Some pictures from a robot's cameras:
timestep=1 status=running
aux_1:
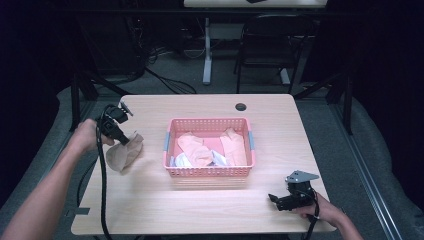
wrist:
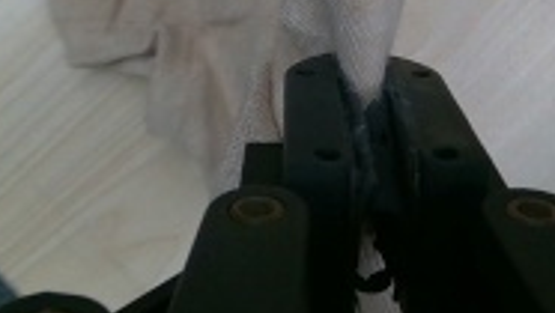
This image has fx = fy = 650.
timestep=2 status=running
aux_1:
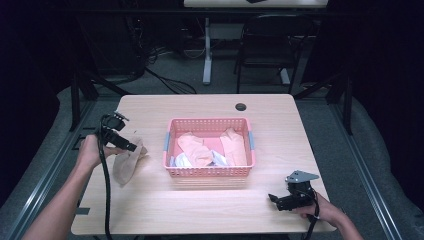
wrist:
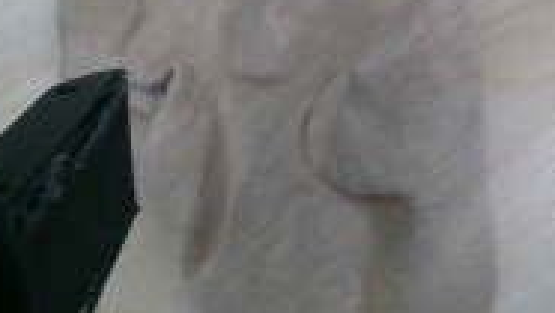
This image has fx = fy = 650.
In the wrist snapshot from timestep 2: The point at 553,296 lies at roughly 8 inches from the camera.
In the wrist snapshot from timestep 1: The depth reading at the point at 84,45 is 9 inches.
